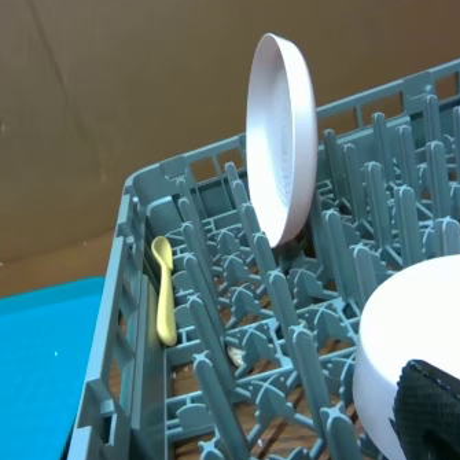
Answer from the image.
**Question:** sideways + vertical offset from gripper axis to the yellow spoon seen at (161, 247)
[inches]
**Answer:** 1.0in left and 6.0in down

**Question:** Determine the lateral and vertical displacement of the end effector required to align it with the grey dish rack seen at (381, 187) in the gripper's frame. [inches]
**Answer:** 6.3in right and 2.2in down

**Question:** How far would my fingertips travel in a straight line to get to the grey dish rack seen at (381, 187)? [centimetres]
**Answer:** around 32.1cm

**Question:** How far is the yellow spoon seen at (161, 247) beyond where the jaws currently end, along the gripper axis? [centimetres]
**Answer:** around 34.4cm

